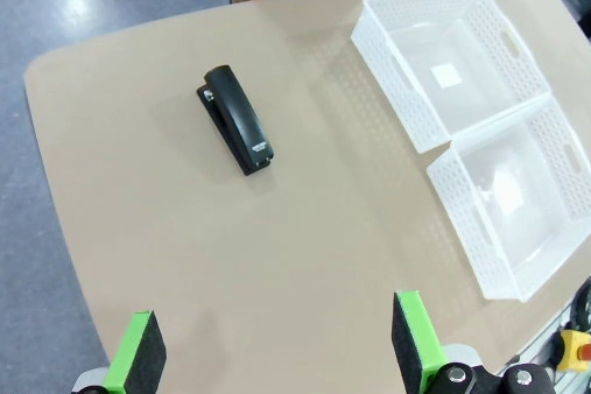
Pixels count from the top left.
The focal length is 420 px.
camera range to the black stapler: 43.6 centimetres
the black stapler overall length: 11.7 centimetres
